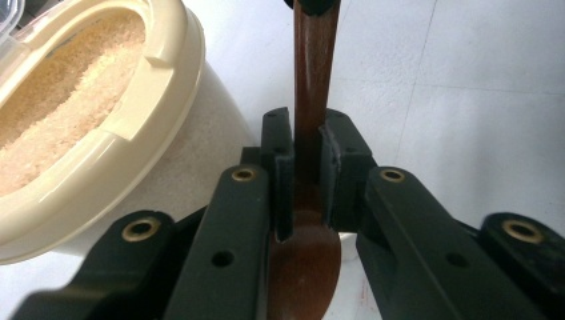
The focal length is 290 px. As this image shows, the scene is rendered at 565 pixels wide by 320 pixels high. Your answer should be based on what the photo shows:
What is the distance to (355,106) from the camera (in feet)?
0.897

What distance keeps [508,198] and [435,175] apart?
47 millimetres

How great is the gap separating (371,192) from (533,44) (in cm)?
27.3

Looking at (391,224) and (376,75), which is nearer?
(391,224)

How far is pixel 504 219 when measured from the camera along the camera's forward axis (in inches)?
2.62

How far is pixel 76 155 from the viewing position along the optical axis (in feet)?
0.417

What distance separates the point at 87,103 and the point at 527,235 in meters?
0.183

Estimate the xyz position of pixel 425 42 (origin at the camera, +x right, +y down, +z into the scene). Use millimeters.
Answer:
(140, -116, 281)

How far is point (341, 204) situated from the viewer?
0.283 feet

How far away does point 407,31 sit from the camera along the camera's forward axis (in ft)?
0.967

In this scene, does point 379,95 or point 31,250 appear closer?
point 31,250

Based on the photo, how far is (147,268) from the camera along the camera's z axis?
0.053 metres

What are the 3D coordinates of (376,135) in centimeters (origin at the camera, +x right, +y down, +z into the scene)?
(8.2, -2.2, 25.2)

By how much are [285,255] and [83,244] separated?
131 mm

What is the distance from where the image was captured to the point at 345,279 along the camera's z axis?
0.687ft

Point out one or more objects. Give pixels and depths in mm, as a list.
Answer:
- brown wooden spoon (311, 100): 93 mm

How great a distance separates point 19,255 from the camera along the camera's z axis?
13.2 centimetres
